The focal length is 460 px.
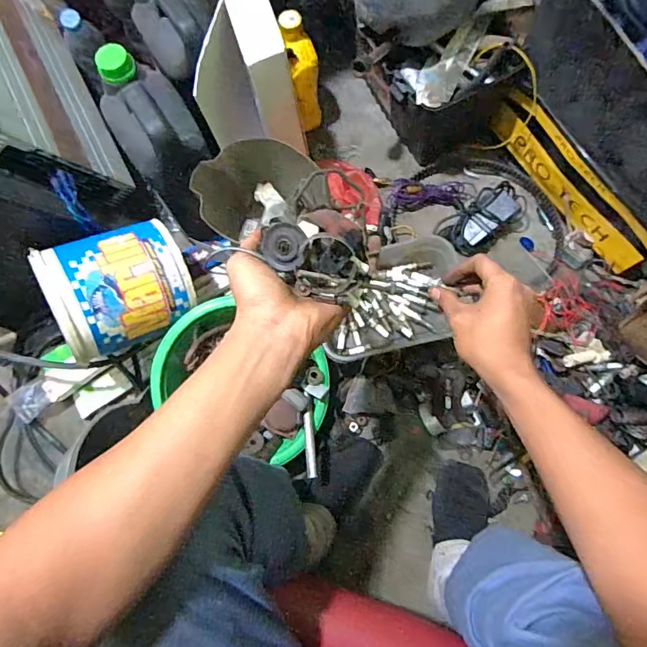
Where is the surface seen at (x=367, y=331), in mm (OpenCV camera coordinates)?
(74, 13, 773)

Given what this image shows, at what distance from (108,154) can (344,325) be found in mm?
480

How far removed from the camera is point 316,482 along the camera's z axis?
76.3cm

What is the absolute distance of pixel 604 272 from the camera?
2.829ft

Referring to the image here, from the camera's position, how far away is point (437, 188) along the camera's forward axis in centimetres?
88.6

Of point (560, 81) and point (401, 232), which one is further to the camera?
point (401, 232)

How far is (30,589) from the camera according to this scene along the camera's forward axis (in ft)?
0.843

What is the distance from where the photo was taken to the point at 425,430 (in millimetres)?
805

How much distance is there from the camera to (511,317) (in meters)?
0.424

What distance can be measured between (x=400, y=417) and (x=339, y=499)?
0.172 metres

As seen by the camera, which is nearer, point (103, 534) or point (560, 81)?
point (103, 534)

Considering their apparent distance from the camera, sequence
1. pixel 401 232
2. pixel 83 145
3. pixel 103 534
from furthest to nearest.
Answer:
pixel 401 232
pixel 83 145
pixel 103 534

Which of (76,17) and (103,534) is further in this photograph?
(76,17)

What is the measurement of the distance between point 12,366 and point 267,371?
72.8 cm

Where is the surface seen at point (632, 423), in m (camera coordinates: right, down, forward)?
(0.497, 0.160, 0.744)

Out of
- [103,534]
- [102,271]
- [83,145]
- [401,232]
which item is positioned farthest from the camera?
[401,232]

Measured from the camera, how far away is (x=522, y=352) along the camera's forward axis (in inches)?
16.50

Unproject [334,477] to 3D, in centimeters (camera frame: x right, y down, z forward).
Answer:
(1.8, 25.7, 77.3)

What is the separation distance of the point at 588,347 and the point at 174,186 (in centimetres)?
71.7

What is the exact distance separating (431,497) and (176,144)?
2.230ft

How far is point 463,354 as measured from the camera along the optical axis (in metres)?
0.442

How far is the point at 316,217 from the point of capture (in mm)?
384

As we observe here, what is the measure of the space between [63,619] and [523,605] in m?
0.367
